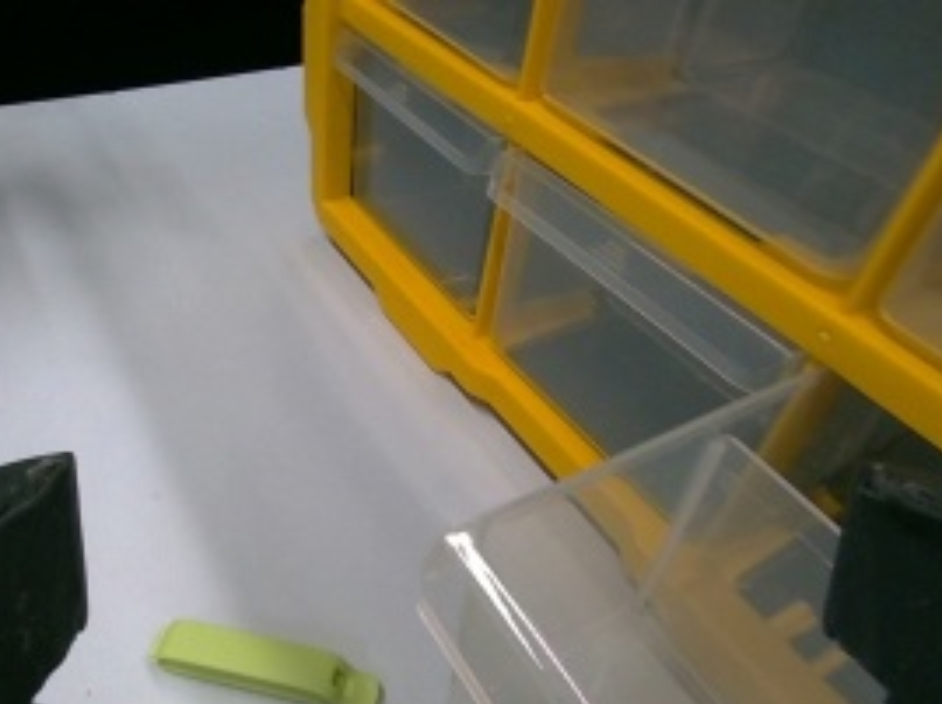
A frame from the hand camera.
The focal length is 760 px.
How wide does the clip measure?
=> 15 millimetres
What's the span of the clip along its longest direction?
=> 68 millimetres
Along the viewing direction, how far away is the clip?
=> 217 millimetres
